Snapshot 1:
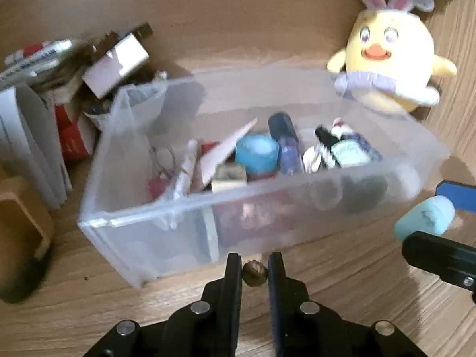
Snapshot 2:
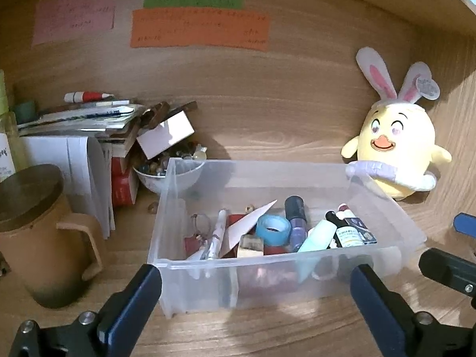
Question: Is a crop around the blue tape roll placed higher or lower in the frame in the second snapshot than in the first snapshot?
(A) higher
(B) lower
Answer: B

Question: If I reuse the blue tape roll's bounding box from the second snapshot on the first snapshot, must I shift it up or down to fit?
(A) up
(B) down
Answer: A

